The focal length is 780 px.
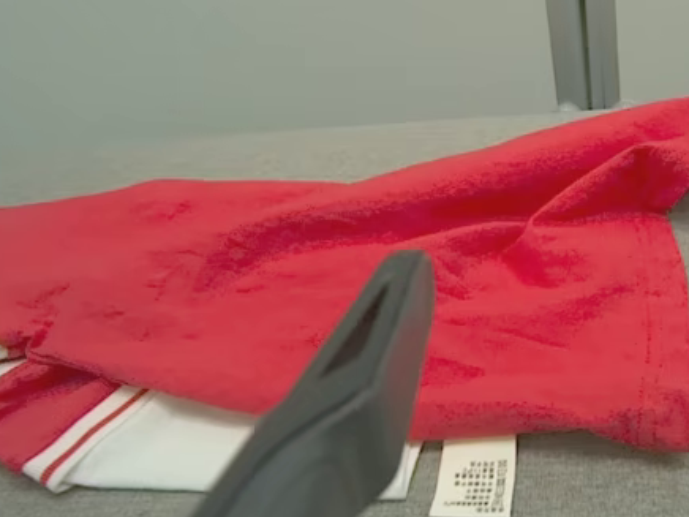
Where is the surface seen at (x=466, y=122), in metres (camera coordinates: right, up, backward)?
(0.082, 0.092, -0.523)

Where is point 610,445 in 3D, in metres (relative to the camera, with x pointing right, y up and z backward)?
(0.089, -0.064, -0.254)

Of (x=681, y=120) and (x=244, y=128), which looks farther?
(x=244, y=128)

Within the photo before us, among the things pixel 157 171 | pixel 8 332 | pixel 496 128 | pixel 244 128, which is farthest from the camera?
pixel 244 128

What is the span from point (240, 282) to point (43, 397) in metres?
0.084

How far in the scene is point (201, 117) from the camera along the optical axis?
101.2cm

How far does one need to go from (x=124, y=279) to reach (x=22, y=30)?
77.2 centimetres

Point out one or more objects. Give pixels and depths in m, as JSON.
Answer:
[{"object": "garment", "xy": [285, 293], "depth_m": 0.338}]

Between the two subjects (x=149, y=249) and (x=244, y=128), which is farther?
(x=244, y=128)

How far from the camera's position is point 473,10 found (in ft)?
2.724

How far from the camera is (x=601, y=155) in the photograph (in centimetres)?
35.8

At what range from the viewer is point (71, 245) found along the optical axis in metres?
0.407

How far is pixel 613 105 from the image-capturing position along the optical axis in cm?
82.4

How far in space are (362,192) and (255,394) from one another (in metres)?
0.109

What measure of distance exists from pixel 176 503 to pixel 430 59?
0.679 m

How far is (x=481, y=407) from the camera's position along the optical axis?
0.269m

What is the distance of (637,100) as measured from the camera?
81.3 cm

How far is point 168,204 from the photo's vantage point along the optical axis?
424 mm
